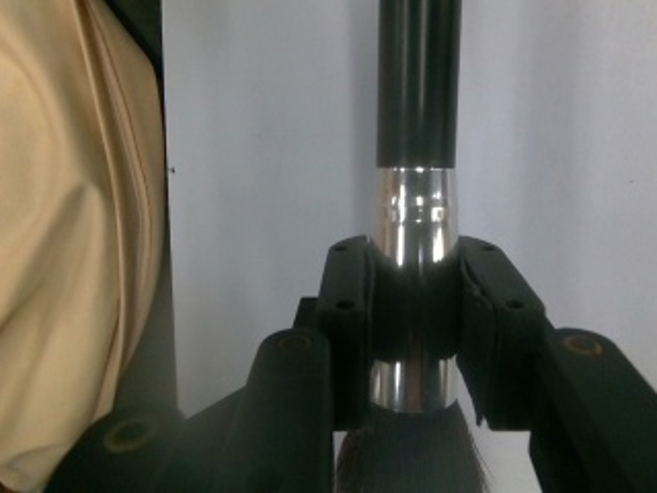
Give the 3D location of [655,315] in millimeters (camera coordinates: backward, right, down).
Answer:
(-144, 113, 24)

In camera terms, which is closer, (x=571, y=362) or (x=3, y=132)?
(x=571, y=362)

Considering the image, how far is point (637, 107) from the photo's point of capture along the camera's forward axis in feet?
0.459

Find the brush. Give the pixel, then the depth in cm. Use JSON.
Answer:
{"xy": [415, 220], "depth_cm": 7.4}

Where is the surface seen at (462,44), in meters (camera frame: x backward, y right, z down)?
(-0.152, 0.047, -0.071)

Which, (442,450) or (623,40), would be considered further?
(623,40)

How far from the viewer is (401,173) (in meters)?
0.072

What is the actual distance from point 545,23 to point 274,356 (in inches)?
5.74

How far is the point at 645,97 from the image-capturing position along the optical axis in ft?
0.456

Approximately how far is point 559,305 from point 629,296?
0.077ft

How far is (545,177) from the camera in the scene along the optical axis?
0.149 m

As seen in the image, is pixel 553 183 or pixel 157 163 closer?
pixel 553 183

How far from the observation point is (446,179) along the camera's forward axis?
0.073m

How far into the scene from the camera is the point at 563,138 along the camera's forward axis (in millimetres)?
147

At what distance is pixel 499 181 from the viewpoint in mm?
153

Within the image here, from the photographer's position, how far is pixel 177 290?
18.6 cm

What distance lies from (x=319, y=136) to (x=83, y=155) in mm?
122

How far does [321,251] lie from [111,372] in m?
0.154
